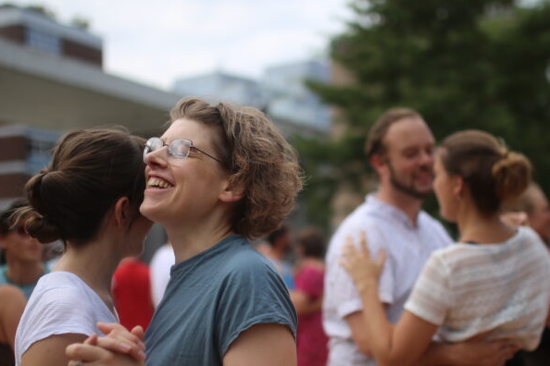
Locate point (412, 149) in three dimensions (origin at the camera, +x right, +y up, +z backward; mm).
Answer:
(606, 148, -3153)

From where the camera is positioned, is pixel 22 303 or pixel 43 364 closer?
pixel 43 364

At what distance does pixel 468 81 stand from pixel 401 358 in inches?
707

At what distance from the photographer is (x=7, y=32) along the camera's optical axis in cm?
5103

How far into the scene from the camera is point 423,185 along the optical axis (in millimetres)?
3151

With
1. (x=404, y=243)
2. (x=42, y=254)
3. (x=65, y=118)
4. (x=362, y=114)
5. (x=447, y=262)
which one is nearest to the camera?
(x=447, y=262)

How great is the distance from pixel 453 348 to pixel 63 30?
57006 mm

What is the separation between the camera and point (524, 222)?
2985 mm

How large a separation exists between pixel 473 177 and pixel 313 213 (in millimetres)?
21604

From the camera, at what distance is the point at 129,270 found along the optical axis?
6.52 metres

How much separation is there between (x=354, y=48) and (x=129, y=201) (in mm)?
20259

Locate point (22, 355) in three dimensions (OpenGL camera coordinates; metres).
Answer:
(-0.53, -0.36, -1.51)

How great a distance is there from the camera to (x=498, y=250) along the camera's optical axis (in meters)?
2.58

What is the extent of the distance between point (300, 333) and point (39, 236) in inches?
230

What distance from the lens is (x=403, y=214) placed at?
3137 millimetres

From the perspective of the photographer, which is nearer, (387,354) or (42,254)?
(387,354)

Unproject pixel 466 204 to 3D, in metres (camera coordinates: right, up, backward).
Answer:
(0.73, -0.08, -2.70)

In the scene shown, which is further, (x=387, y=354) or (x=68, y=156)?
(x=387, y=354)

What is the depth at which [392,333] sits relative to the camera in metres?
2.60

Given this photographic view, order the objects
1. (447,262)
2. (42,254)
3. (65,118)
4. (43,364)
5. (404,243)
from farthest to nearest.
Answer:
(65,118)
(42,254)
(404,243)
(447,262)
(43,364)

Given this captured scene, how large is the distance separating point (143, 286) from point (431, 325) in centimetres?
444

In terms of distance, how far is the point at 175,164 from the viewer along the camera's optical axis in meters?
1.64

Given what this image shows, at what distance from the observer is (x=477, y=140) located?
8.97 ft
